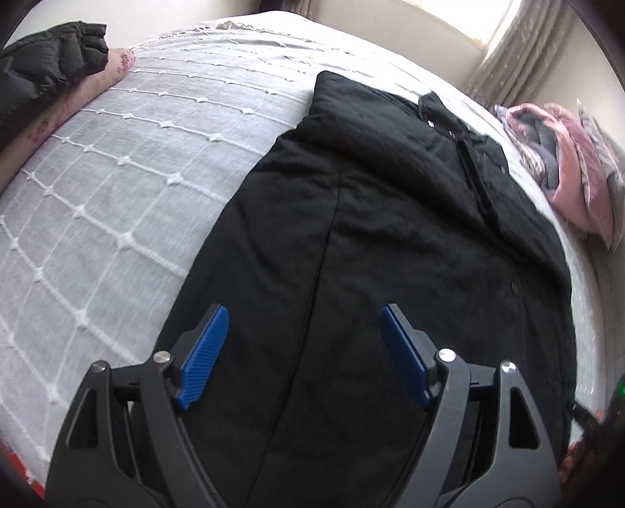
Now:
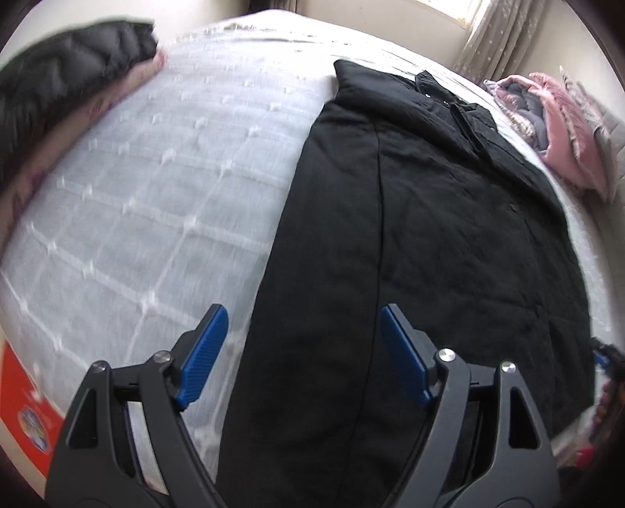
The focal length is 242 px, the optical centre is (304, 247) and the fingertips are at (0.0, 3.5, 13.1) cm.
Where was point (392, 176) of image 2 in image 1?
[343, 273]
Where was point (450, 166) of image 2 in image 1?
[441, 240]
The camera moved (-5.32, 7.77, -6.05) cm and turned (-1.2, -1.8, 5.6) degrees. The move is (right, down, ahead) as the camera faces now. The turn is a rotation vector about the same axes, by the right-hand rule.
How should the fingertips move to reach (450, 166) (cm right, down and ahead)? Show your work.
Same point in image 1: (441, 240)
Lens distortion: too large to triangulate
Estimated depth ≈ 24.2 cm
Right of the camera ≈ 17.7 cm
Down from the camera ≈ -9.8 cm
From the fingertips = (right, down, depth) - fingertips = (17.7, -9.8, 24.2) - (0.0, 3.5, 13.1) = (17.7, -13.3, 11.1) cm
Would the fingertips close on that exact spot? no
